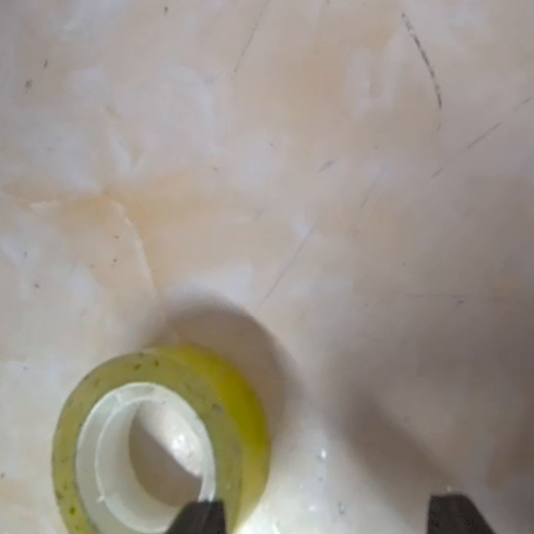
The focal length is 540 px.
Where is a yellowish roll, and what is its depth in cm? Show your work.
Position in the image: (178, 388)
Endpoints: (57, 500), (259, 403)
Span in pixels = sqrt((259 - 57)^2 + (500 - 403)^2) = 224 px
True span: about 5.1 cm
Distance from the camera = focal length * true span / span in pixels = 540 * 5.1 / 224 = 12.3 cm
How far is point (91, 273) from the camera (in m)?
0.147
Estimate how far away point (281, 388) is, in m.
0.133
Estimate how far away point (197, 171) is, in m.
0.142
